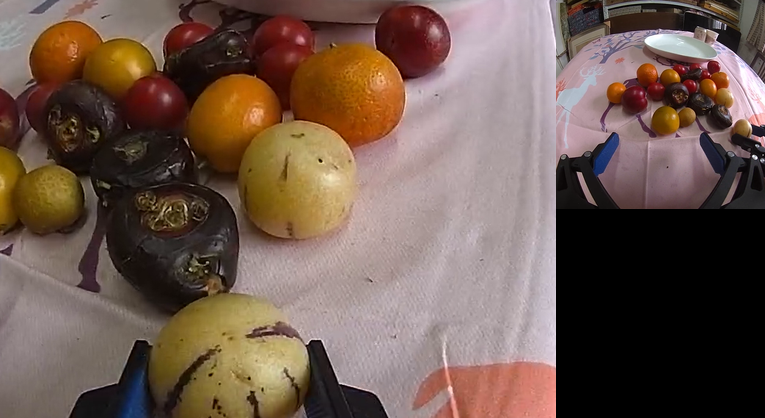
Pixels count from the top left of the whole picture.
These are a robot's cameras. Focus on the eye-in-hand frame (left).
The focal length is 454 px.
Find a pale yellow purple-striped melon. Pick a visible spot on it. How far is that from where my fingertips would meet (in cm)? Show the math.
Where the fingertips would meet: pixel (234, 364), depth ≈ 12.9 cm
Pale yellow purple-striped melon: pixel (229, 372), depth ≈ 9.6 cm
Ahead = object depth − fingertip depth = 9.6 − 12.9 = -3.3 cm
Right of the fingertips ≈ -0.1 cm
Down from the fingertips ≈ -0.8 cm
Distance = √(ahead² + right² + down²) = √((-3.3)² + (-0.1)² + (-0.8)²) = 3.4 cm
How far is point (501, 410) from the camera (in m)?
0.105
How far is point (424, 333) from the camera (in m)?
0.126
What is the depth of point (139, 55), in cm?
20.6
